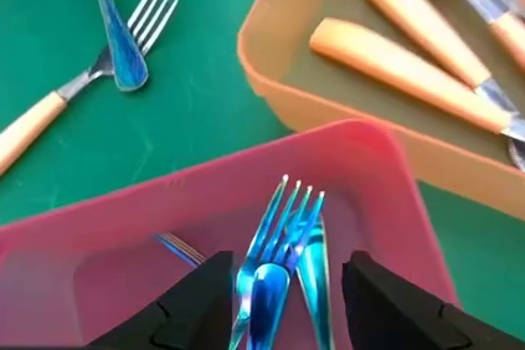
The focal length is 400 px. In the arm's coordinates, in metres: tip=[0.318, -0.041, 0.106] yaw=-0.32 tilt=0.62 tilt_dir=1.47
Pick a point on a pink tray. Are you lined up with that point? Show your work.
Pink tray: pixel (62, 272)
Going straight down, the gripper lands at: (302, 284)
Gap right in the image ~ -0.131 m
Gap up in the image ~ 0.007 m
Image right, in the arm's axes = (cos(yaw), sin(yaw)) = (cos(-0.32), sin(-0.32)) = (0.949, -0.315)
Image up, in the arm's axes = (-sin(yaw), cos(yaw)) = (0.315, 0.949)
Move = gap right * image right + gap up * image up = -0.131 * (0.949, -0.315) + 0.007 * (0.315, 0.949) = (-0.122, 0.048) m
Target = tip + move = (0.318, -0.041) + (-0.122, 0.048) = (0.196, 0.007) m
Length of the move = sqrt((-0.122)**2 + 0.048**2) = 0.131 m
Lined up (within 0.02 m)? 0.131 >= 0.02, so no
